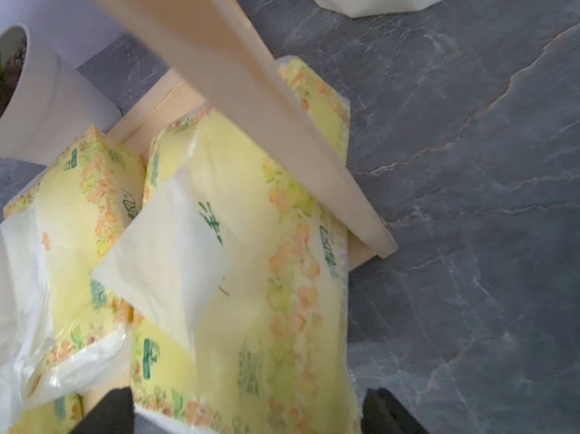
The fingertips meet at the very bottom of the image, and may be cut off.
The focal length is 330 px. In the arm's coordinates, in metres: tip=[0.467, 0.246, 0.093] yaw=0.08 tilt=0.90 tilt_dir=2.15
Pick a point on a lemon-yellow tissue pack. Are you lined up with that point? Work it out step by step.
Lemon-yellow tissue pack: pixel (52, 334)
Going straight down, the gripper lands at: (330, 380)
Error right in the image ≈ -0.118 m
Error up in the image ≈ 0.018 m
Image right, in the arm's axes = (cos(yaw), sin(yaw)) = (cos(0.08), sin(0.08)) = (0.997, 0.080)
Image up, in the arm's axes = (-sin(yaw), cos(yaw)) = (-0.080, 0.997)
Move = error right × image right + error up × image up = -0.118 × (0.997, 0.080) + 0.018 × (-0.080, 0.997) = (-0.119, 0.009) m
Goal = tip + move = (0.467, 0.246) + (-0.119, 0.009) = (0.348, 0.255) m
Distance to move = √((-0.119)² + 0.009²) = 0.119 m
Lined up (within 0.02 m)? 0.119 ≥ 0.02, so no
